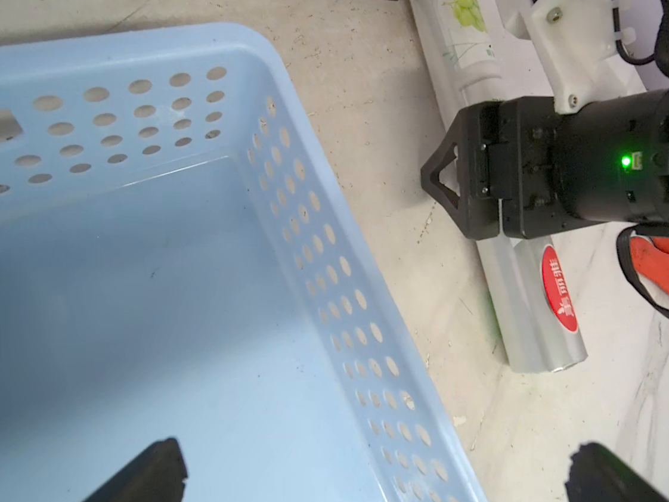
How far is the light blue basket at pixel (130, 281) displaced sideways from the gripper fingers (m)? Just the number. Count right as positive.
-0.123
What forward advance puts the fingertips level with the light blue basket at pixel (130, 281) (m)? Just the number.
0.104
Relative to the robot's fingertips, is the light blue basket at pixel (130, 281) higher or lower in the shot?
higher
